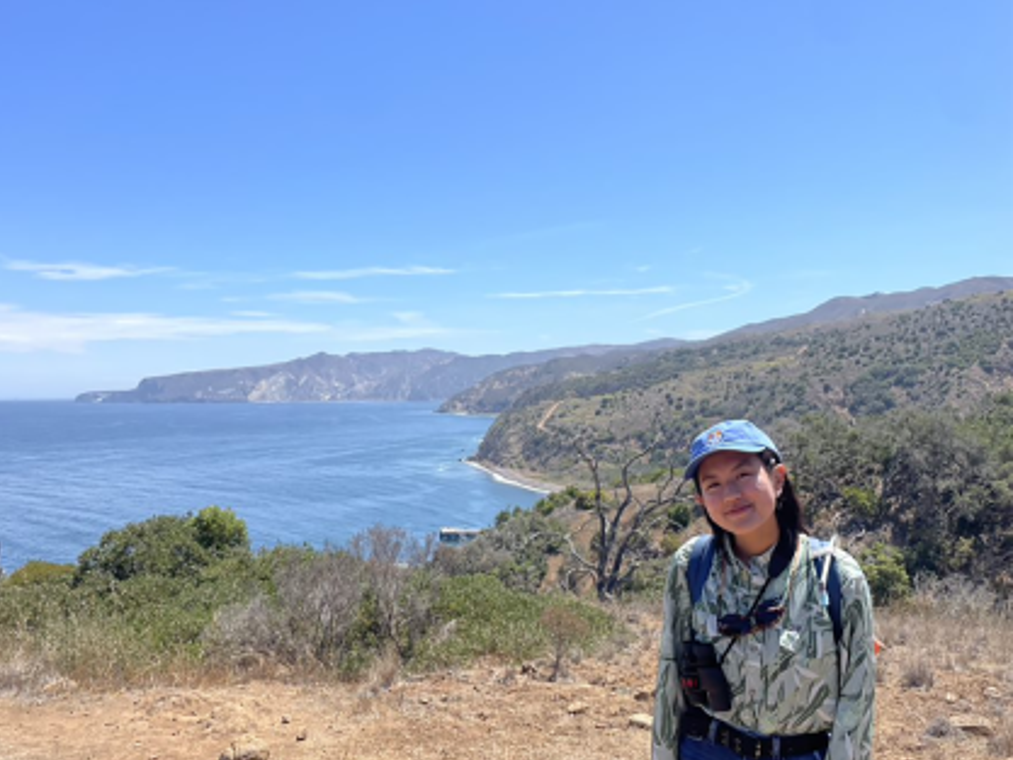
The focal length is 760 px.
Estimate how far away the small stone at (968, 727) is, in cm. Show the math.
Edges: (949, 723), (993, 727)
Real size ≈ 28.3 cm
Apparent size = sqrt((993 - 949)^2 + (727 - 723)^2) = 44 px
Depth = focal length * real size / apparent size = 760 * 28.3 / 44 = 488.8 cm
